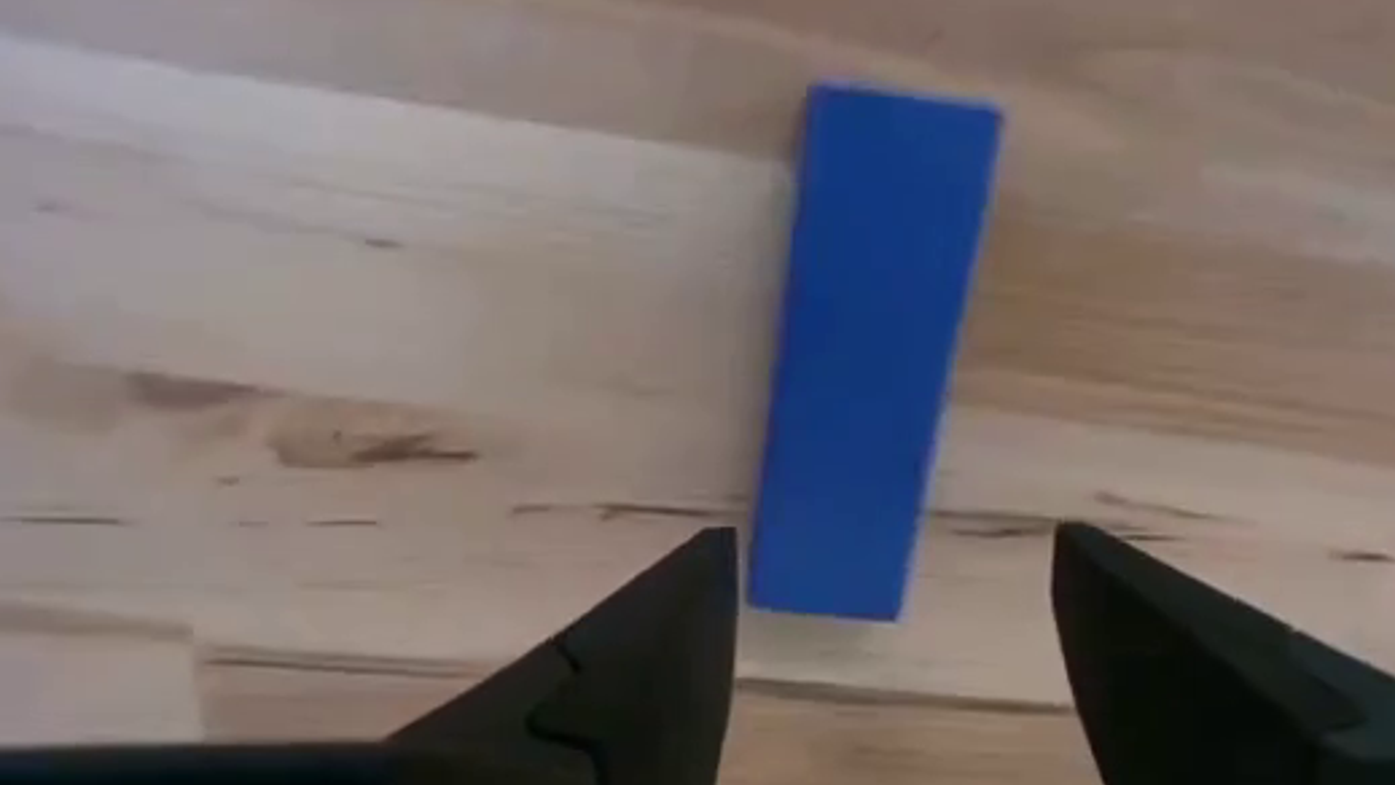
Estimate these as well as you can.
> Does the purple bar seen at (872, 350) surpass 1 cm in width? (Y/N)
Y
> Give me a length estimate for the purple bar seen at (872, 350).
Around 8.3 cm
> what depth is the purple bar seen at (872, 350) at
Around 13.0 cm
